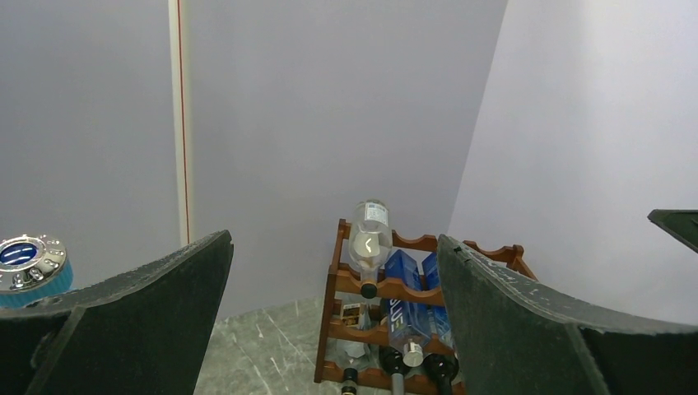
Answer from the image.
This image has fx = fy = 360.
Estimate how far from the lens point (76, 336) is. Measure in metres. No need to be exact.
The depth is 0.06 metres.
Estimate how far from the lens point (60, 67) is. Measure in metres. No need to be exact.
The depth is 0.55 metres.
Estimate how far from the lens point (176, 85) is. Measure in metres. No need to be exact.
The depth is 0.51 metres.
Estimate how far from the lens point (376, 33) is. Measure in metres. No need to be exact.
The depth is 0.79 metres.
Estimate how far from the lens point (479, 124) is. Measure in metres. No need to be exact.
The depth is 1.04 metres.
